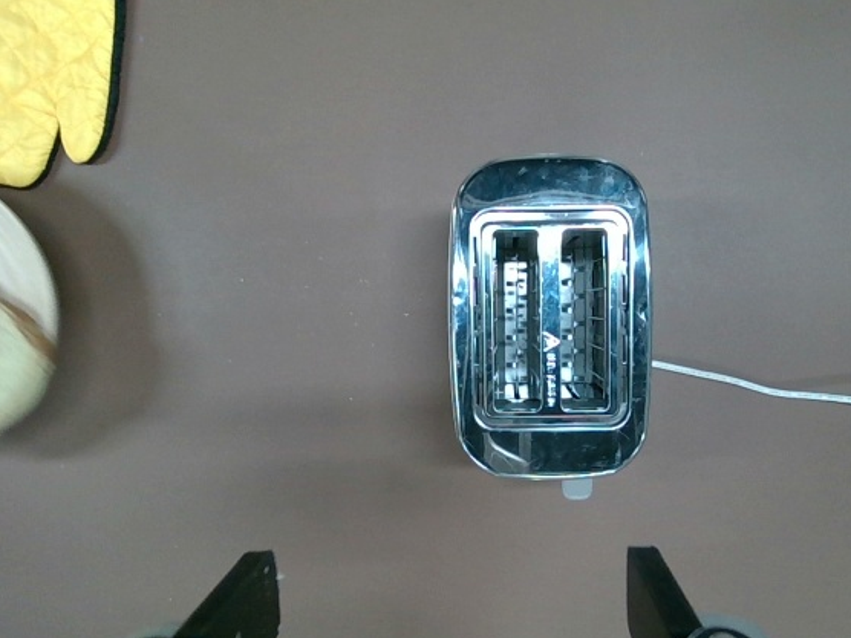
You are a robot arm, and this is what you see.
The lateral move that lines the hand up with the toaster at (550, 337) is 6 centimetres to the right.
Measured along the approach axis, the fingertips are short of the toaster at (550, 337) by 30 centimetres.
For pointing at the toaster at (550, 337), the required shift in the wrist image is up.
